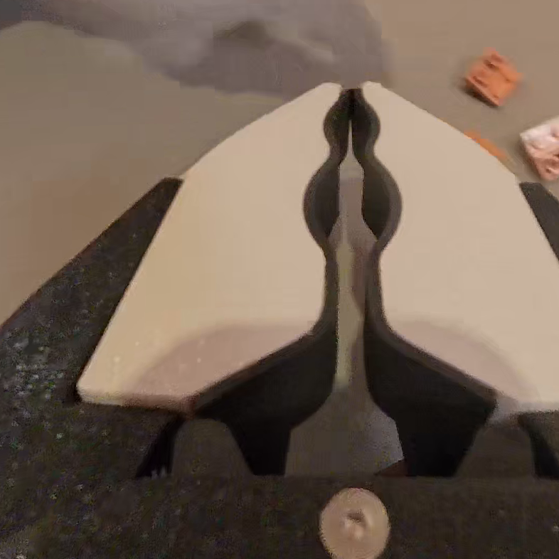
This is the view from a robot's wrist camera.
**Question:** What's the z-distance of pixel column 161, row 301 from the camera, in m?
**Answer:** 0.080

**Question:** how far between pixel column 317, row 301 and pixel column 38, row 233
Report lengths in m.
**Answer:** 0.179

**Question:** What is the distance between the camera and pixel column 317, row 301, in m?
**Answer:** 0.078

**Question:** Tell me: pixel column 102, row 90 or pixel column 396, row 311, which is nearer the camera?
**Answer:** pixel column 396, row 311

**Question:** What's the distance between pixel column 205, row 134 and pixel column 102, row 90, in m?
**Answer:** 0.056

**Question:** Is pixel column 127, row 410 in excess of 0.17 m from the lens? True or false?
**Answer:** False

**Question:** How far back from the lens is pixel column 205, row 134, in m?
**Answer:** 0.220

**Question:** For this image, determine the depth of pixel column 38, row 233. Report lengths in m.
**Answer:** 0.229

